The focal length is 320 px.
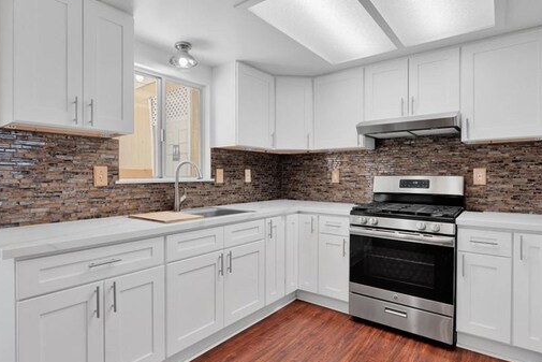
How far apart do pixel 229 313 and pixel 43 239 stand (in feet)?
4.36

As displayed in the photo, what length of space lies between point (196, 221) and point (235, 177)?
1.24 metres

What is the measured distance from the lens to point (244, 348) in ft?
7.44

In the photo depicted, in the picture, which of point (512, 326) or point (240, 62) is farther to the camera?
point (240, 62)

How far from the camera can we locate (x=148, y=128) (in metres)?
2.69

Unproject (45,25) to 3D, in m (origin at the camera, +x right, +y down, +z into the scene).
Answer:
(-1.15, -0.80, 1.65)

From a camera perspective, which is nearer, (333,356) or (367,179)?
(333,356)

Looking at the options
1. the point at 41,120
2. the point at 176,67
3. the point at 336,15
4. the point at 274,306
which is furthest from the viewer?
the point at 274,306

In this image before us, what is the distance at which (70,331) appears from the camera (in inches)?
58.9

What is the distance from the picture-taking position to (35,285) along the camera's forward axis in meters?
1.38

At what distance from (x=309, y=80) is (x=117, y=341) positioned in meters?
2.74

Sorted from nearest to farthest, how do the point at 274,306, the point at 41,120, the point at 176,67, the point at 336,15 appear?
the point at 41,120, the point at 336,15, the point at 176,67, the point at 274,306

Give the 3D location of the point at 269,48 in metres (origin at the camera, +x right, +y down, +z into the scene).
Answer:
(-0.01, -1.05, 2.57)

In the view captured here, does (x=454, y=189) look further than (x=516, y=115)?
Yes

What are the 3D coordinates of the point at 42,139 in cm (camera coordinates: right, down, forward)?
(-134, -25, 189)

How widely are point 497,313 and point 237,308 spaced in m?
1.75

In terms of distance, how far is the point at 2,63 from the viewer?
165 centimetres

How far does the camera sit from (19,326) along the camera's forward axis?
4.42ft

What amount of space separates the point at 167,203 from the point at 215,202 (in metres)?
0.52

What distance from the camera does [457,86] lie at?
8.20 feet

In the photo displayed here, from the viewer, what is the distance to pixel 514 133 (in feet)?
7.48

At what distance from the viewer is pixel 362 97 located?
9.79ft

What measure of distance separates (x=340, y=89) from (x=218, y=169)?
1404mm
